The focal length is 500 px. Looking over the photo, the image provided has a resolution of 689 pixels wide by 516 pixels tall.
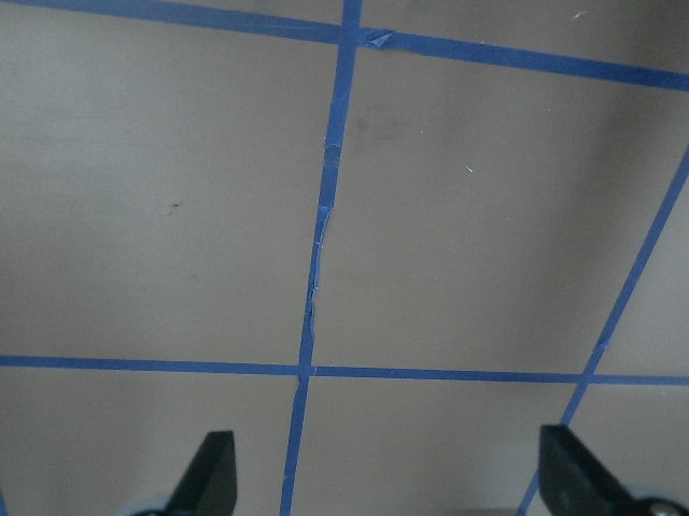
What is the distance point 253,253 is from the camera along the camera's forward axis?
1.076 ft

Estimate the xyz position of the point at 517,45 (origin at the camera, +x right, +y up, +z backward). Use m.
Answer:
(0.097, 0.122, -0.282)

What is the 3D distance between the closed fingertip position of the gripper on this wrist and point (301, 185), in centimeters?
18.5

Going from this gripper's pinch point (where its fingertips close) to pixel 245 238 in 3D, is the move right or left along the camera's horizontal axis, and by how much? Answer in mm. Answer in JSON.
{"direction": "left", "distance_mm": 77}

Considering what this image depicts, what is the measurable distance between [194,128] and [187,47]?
0.141 ft

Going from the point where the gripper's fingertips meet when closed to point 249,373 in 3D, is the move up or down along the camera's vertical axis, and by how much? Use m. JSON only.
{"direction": "down", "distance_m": 0.028}

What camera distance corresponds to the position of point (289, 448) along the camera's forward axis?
42.0 centimetres

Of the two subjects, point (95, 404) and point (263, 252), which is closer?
point (263, 252)

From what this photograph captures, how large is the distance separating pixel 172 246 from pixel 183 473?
0.708ft

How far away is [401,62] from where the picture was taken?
28.0cm

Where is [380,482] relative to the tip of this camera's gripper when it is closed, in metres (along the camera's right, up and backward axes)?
(0.019, -0.144, -0.292)

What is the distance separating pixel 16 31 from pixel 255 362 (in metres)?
0.248

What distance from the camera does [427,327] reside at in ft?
1.223

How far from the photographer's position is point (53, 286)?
1.064 feet

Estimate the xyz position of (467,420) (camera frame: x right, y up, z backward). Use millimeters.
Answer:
(104, -137, -426)

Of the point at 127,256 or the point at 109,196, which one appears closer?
the point at 109,196

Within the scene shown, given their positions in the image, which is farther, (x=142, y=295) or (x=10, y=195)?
(x=142, y=295)

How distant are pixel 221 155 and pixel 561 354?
301 mm

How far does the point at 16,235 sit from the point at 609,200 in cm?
38.2

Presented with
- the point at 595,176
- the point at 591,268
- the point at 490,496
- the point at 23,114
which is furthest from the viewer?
the point at 490,496

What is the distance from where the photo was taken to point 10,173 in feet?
0.939

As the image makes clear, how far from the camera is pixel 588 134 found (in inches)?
12.29

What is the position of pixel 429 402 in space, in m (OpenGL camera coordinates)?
(0.068, -0.117, -0.411)

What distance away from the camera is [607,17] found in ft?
0.916

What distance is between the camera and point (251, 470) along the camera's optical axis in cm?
42.8

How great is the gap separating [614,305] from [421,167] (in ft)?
0.645

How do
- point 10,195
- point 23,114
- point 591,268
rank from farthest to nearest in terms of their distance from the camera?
1. point 591,268
2. point 10,195
3. point 23,114
